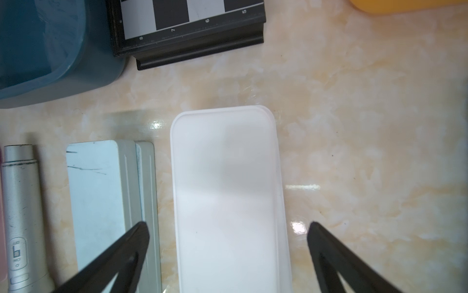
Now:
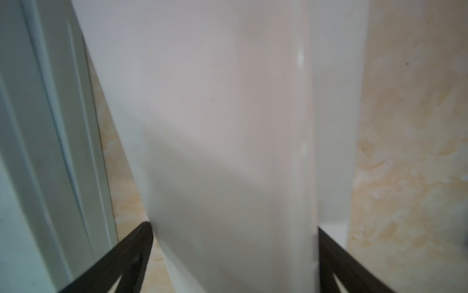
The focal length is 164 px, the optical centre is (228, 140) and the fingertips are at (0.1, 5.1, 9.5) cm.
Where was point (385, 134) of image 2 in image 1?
[334, 201]
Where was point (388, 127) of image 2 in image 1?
[334, 196]
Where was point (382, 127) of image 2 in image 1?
[329, 196]
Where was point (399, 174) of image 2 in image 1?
[358, 232]
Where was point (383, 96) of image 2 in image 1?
[323, 176]
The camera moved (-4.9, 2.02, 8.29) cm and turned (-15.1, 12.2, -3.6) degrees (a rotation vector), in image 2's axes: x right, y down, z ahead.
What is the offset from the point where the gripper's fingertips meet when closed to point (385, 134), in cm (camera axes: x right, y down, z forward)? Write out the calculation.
In image 1: (334, 201)
Lens distortion: small
With the camera's turn undone = (334, 201) rotated by (15.1, -12.2, 3.6) degrees = (283, 156)
Disparity in x = 283 - 385 = -102 px
Pixels from centre = 283 - 228 = 55 px
Depth = (focal length * move right - pixels from centre * move ahead) / disparity = (164 * (-4.9) - 55 * 8.29) / (-102) = (-803.6 - 455.95) / (-102) = -1259.55 / (-102) = 12.3 cm
Right of the camera = (x - centre x) * depth / focal length = (385 - 228) * 12.3 / 164 = 11.8 cm
Down from the camera = (y - centre y) * depth / focal length = (134 - 140) * 12.3 / 164 = -0.5 cm
Offset = (right, down, depth) - fingertips = (11.8, -0.5, 12.3) - (0.1, 5.1, 9.5) = (11.7, -5.6, 2.8) cm
Would closing now pinch that exact spot? no
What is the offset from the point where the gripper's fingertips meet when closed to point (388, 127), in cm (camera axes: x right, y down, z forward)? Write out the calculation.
In image 1: (334, 196)
Lens distortion: small
With the camera's turn undone = (334, 196) rotated by (15.1, -12.2, 3.6) degrees = (284, 152)
Disparity in x = 284 - 388 = -104 px
Pixels from centre = 284 - 228 = 56 px
Depth = (focal length * move right - pixels from centre * move ahead) / disparity = (164 * (-4.9) - 56 * 8.29) / (-104) = (-803.6 - 464.24) / (-104) = -1267.84 / (-104) = 12.2 cm
Right of the camera = (x - centre x) * depth / focal length = (388 - 228) * 12.2 / 164 = 11.9 cm
Down from the camera = (y - centre y) * depth / focal length = (127 - 140) * 12.2 / 164 = -1.0 cm
Offset = (right, down, depth) - fingertips = (11.9, -1.0, 12.2) - (0.1, 5.1, 9.5) = (11.8, -6.1, 2.7) cm
Would closing now pinch that exact spot? no
